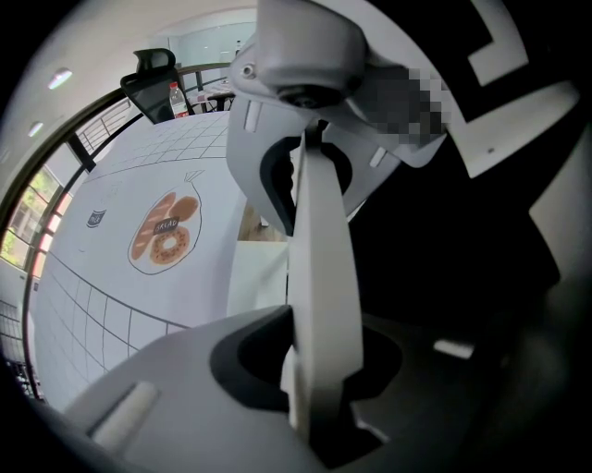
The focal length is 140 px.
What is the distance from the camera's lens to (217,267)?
14.7cm

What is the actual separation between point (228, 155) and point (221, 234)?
0.417ft

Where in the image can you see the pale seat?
(259, 291)

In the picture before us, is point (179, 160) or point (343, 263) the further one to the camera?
point (179, 160)

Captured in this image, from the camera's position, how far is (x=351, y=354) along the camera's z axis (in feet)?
0.142

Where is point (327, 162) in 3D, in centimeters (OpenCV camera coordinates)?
(2.0, -5.3, 9.0)

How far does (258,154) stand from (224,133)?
377 millimetres

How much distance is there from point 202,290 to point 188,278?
24 millimetres

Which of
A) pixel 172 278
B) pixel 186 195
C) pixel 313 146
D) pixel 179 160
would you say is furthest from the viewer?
pixel 179 160

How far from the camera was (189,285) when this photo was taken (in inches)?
5.18

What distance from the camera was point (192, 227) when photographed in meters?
0.164

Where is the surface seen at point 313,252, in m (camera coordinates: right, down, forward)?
(0.007, 0.008, 0.066)

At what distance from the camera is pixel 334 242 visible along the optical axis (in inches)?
2.73

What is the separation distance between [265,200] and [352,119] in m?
0.069

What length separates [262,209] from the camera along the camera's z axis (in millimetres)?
99

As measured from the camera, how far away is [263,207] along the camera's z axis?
97mm

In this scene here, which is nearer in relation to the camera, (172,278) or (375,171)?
(375,171)

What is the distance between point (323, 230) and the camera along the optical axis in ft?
0.233
